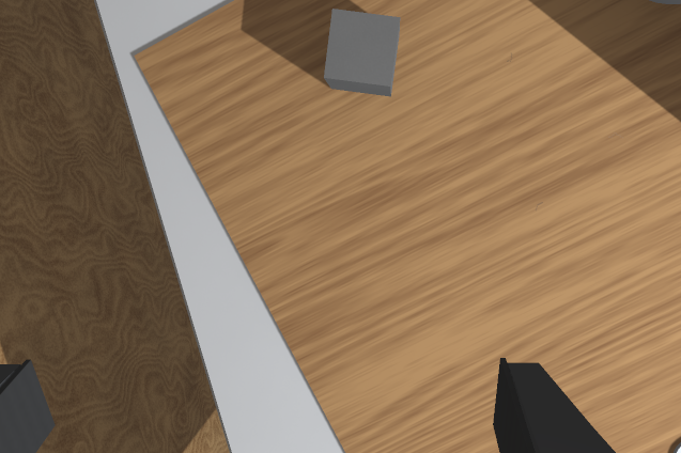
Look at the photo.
The gap between the jaw tips and the cube at pixel 361,52 is about 16.5 cm.
The horizontal offset in the image from the tool tip to the spot at pixel 155,84 is 8.6 cm left.
The side of the gripper that the spot at pixel 408,203 is on is the right.
In the tool frame, the up-or-down offset from the tool line to the spot at pixel 155,84 is 0.7 cm up.
Only counting the approach direction, the spot at pixel 155,84 is forward of the fingertip plane by 18.8 cm.
